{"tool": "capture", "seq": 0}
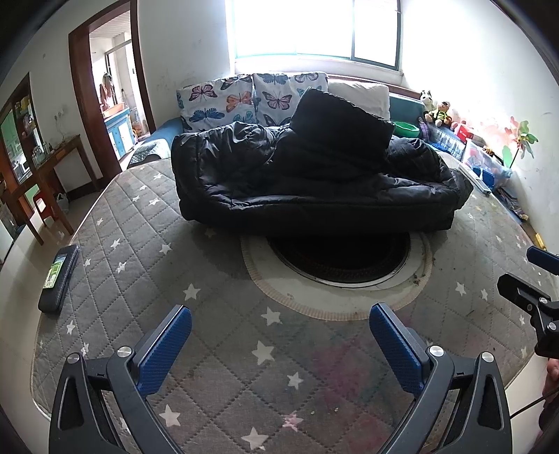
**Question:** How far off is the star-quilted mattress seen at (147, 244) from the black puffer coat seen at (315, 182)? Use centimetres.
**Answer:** About 30.2 centimetres.

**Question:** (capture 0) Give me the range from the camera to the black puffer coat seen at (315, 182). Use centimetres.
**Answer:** Roughly 30.3 centimetres from the viewpoint.

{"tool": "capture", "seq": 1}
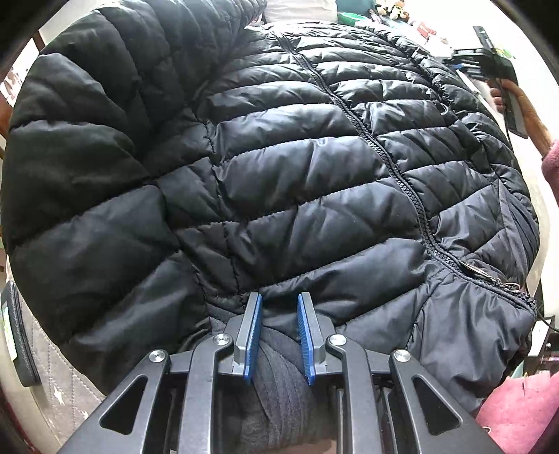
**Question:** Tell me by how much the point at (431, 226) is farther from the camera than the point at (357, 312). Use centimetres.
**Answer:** 2.0 centimetres behind.

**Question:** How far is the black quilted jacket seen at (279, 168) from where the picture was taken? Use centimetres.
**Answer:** Somewhere near 13.8 centimetres.

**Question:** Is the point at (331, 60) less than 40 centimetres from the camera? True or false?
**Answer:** true

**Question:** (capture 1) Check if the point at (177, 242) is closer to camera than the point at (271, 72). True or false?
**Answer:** true

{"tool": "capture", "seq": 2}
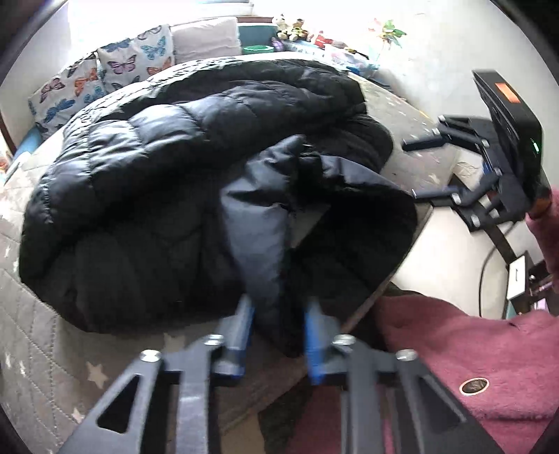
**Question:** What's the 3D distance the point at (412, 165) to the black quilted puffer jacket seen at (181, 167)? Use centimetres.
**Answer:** About 33.8 centimetres apart.

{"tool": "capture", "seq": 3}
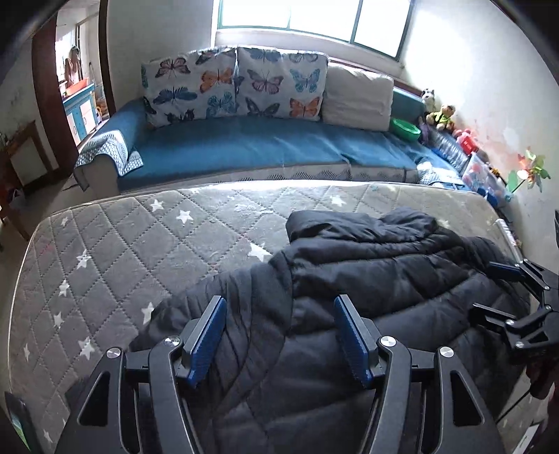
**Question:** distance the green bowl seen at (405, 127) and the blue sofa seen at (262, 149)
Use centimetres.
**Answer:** That's roughly 131.0 centimetres.

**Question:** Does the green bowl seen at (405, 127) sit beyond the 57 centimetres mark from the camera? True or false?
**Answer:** true

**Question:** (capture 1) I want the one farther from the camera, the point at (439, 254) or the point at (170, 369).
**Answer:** The point at (439, 254) sits farther back.

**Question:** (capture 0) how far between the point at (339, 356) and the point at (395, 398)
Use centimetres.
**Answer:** About 8.3 centimetres.

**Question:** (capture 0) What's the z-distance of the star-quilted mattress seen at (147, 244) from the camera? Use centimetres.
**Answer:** It's 32.9 centimetres away.

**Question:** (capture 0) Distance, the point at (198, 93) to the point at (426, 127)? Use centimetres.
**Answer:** Roughly 208.9 centimetres in a straight line.

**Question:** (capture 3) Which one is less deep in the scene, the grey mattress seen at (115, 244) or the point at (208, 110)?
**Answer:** Pretty sure it's the grey mattress seen at (115, 244).

